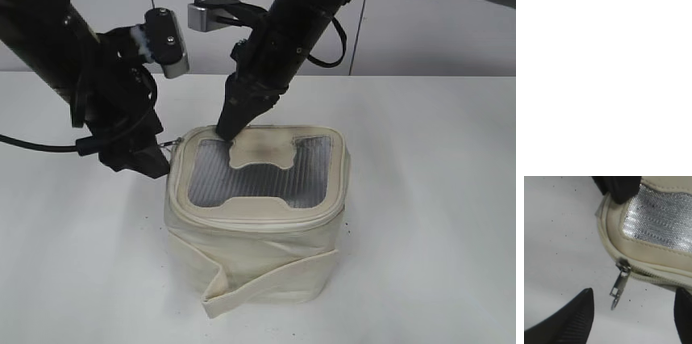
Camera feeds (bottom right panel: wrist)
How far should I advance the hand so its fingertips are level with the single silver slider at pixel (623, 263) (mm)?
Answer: roughly 6 millimeters
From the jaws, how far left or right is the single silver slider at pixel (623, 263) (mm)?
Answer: 6 millimeters to the left
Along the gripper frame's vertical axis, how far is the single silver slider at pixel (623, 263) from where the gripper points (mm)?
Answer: 25 millimeters up
